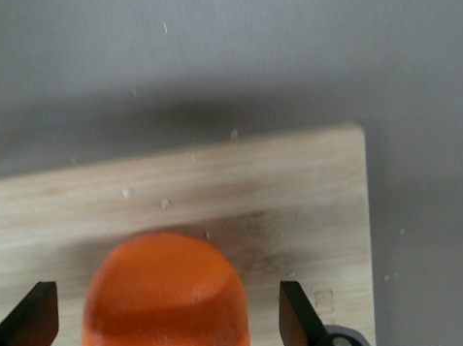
1. From the wrist camera view, how far is the orange located at 165,308 from the fingertips? Reply in plain English.
I estimate 0.024 m.
